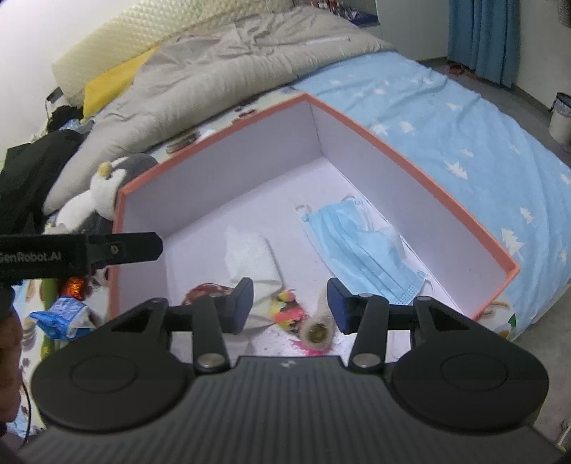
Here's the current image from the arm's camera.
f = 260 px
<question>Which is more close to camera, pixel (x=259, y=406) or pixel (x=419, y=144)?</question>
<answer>pixel (x=259, y=406)</answer>
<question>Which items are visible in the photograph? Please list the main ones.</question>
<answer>The photograph shows a black gripper, an open box holding a light blue mask, a white crumpled item and small colourful objects, and bedding with a blue sheet.</answer>
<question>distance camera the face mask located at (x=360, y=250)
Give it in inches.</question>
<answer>10.8 in</answer>
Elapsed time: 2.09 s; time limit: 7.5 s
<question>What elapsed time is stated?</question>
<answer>2.09 s</answer>
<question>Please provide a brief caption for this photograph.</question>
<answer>Gripper above an open box</answer>
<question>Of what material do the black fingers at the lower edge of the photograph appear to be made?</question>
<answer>Black plastic</answer>
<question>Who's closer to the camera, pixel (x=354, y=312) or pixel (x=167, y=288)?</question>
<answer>pixel (x=354, y=312)</answer>
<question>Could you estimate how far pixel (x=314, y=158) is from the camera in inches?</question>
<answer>16.7 in</answer>
